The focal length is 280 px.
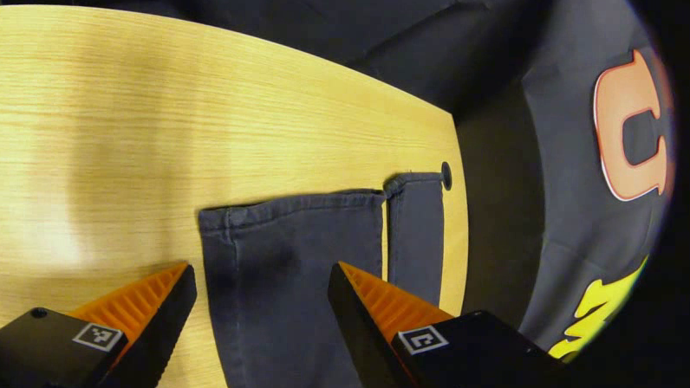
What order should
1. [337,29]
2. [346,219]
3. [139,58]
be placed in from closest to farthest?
[139,58]
[346,219]
[337,29]

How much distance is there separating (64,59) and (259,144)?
158 millimetres

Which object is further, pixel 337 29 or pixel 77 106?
pixel 337 29

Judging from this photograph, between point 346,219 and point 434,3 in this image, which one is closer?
point 346,219

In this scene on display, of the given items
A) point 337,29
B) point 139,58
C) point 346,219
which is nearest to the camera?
point 139,58

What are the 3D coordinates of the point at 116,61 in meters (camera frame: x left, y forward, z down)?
(0.137, 0.108, -0.093)

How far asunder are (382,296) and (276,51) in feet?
0.758

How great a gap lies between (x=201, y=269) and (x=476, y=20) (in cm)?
77.8

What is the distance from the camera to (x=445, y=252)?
0.490 meters

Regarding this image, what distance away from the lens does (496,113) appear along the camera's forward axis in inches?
21.52

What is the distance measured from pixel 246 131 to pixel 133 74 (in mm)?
93

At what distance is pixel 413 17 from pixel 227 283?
0.686m

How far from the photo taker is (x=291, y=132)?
0.219 m

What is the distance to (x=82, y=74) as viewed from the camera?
9.2 centimetres

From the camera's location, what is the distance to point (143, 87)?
0.125 m

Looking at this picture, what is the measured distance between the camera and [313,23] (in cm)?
53.6

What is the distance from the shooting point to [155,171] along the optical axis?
0.440 ft

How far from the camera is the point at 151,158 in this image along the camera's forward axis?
0.132 m

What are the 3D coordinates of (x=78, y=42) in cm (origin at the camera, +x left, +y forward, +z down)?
(15.8, 8.4, -10.4)

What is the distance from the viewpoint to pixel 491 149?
1.856 feet

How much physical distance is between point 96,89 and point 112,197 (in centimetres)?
7.6

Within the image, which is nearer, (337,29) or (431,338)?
(431,338)

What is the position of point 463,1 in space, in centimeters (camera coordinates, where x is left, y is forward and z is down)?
(-33.1, 46.9, -48.7)
